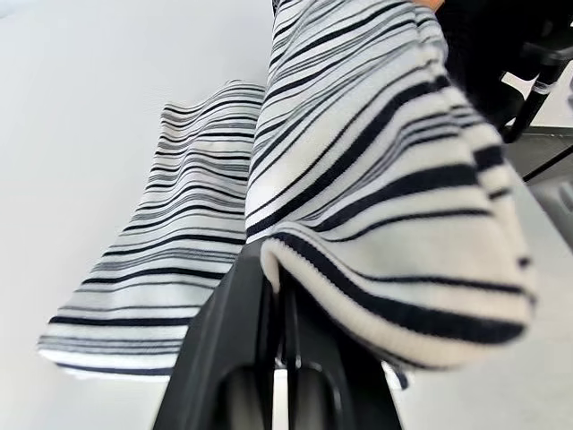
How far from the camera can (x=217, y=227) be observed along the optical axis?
0.14 metres

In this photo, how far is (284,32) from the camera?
169 mm

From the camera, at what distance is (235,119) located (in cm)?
20.1

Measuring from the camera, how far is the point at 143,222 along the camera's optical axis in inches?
6.81

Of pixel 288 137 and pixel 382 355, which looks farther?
pixel 288 137

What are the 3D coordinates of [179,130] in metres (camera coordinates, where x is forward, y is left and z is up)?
(0.215, 0.086, 0.079)

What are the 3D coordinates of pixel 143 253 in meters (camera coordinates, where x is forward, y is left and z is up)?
(0.154, 0.082, -0.013)

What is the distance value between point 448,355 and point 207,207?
135 mm

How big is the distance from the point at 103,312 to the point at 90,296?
0.72 inches

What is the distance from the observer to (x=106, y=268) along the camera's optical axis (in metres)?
0.15

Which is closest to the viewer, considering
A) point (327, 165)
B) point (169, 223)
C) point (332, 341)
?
point (332, 341)

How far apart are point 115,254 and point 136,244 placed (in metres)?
0.01

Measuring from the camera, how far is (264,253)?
0.219ft

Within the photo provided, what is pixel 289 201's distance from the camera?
10.3 centimetres

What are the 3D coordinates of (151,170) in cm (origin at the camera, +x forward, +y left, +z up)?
(20.0, 10.0, 4.4)

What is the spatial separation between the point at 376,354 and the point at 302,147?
0.08 m

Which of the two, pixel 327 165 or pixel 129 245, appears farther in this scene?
pixel 129 245

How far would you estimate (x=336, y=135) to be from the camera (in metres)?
0.10

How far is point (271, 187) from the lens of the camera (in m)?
0.11

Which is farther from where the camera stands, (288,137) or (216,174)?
(216,174)

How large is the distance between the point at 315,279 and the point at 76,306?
0.465 feet

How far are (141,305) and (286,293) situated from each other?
0.09 metres

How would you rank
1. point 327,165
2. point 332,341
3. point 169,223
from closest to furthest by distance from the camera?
point 332,341, point 327,165, point 169,223
